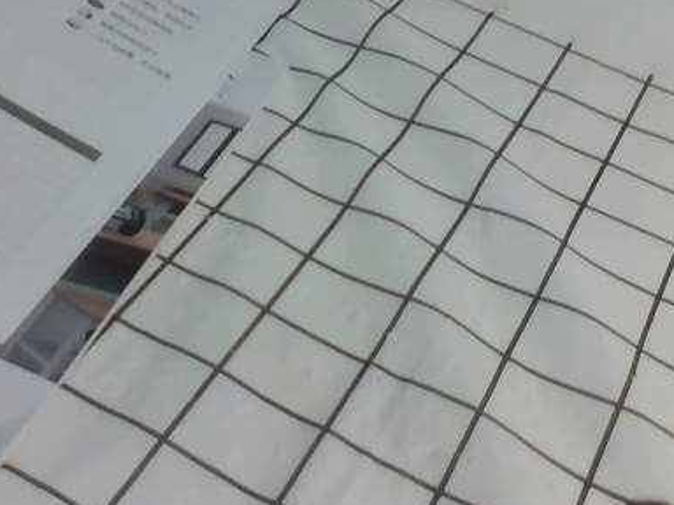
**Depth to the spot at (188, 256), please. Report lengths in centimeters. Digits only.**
45.0

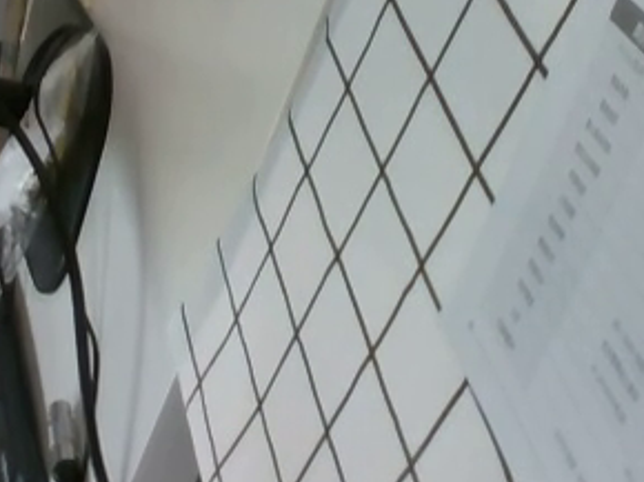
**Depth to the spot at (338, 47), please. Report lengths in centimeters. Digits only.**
46.8

